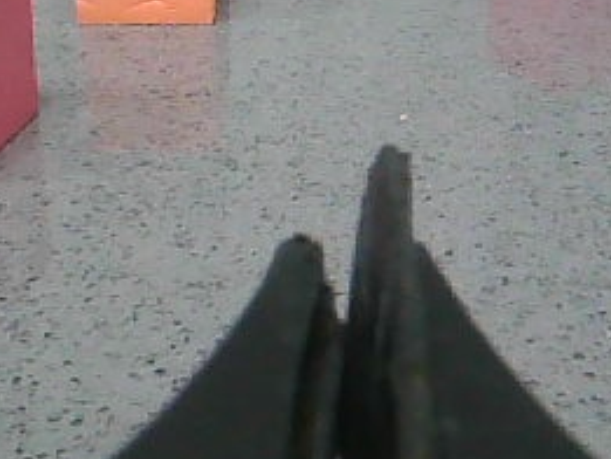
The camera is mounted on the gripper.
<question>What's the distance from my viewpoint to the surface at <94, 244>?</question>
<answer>334 mm</answer>
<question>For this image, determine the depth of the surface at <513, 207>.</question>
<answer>351 mm</answer>
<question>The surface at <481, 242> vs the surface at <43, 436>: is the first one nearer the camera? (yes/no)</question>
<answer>No</answer>
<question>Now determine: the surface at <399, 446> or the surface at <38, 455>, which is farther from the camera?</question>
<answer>The surface at <38, 455></answer>
